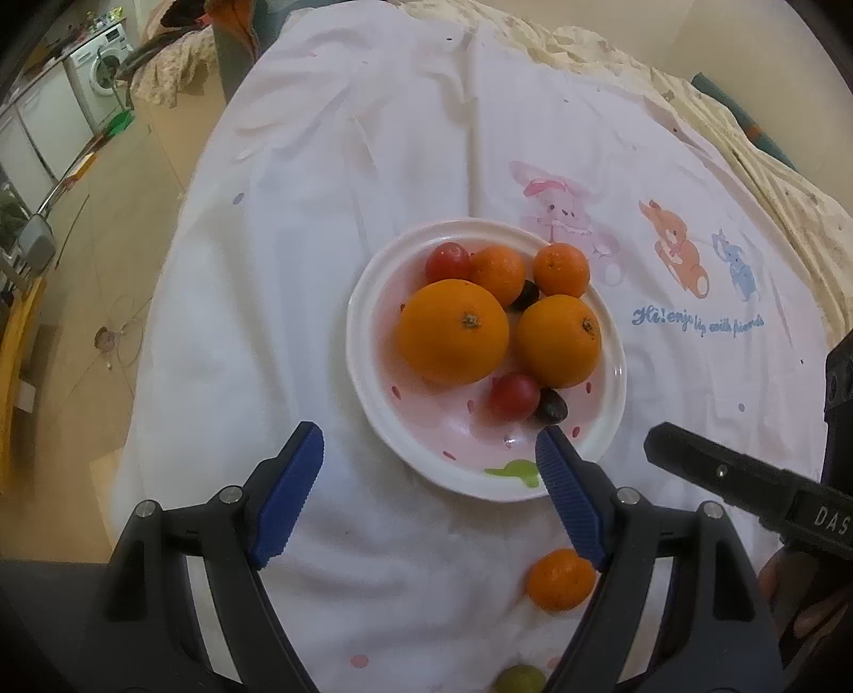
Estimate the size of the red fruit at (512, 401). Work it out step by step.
True span ≈ 3.1 cm
Opposite edges: (505, 421), (523, 373)
Span in the image = √((523 - 505)² + (421 - 373)²) = 51 px
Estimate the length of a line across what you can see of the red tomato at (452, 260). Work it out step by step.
True span ≈ 2.8 cm
Opposite edges: (426, 264), (469, 259)
Span in the image = √((469 - 426)² + (264 - 259)²) = 43 px
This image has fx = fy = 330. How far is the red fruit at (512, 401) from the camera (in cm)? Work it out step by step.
Depth = focal length × true span / span in the image = 330 × 3.1 / 51 = 20.1 cm
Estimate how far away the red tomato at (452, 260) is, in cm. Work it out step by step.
Depth = focal length × true span / span in the image = 330 × 2.8 / 43 = 21.5 cm
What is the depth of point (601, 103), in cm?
43.8
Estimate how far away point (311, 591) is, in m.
0.129
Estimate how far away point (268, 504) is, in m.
0.070
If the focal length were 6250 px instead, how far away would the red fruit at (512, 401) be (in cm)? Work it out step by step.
Depth = focal length × true span / span in the image = 6250 × 3.1 / 51 = 379.9 cm
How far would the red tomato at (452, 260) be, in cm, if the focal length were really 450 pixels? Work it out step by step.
Depth = focal length × true span / span in the image = 450 × 2.8 / 43 = 29.3 cm
